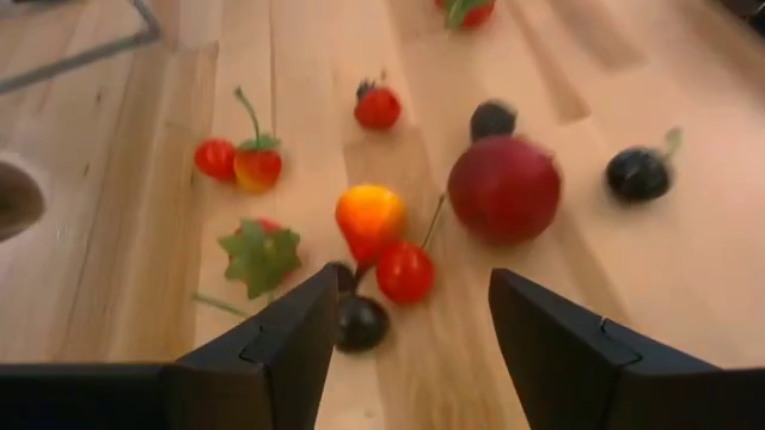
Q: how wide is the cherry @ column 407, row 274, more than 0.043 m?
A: Nope.
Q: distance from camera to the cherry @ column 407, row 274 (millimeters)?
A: 163 mm.
